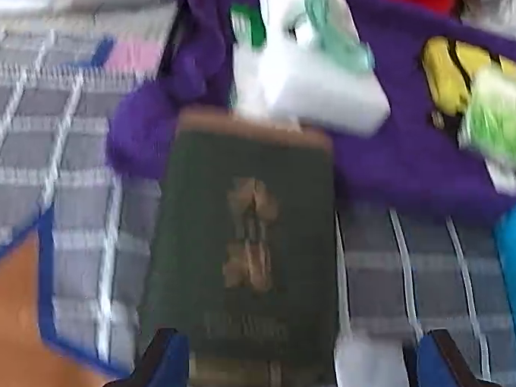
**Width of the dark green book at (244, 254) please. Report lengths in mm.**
77mm

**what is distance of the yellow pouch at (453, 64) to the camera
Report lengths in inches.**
14in

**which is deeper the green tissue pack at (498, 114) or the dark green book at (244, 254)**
the green tissue pack

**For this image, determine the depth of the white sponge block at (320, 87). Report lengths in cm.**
28cm

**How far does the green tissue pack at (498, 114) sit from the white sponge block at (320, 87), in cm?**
15cm

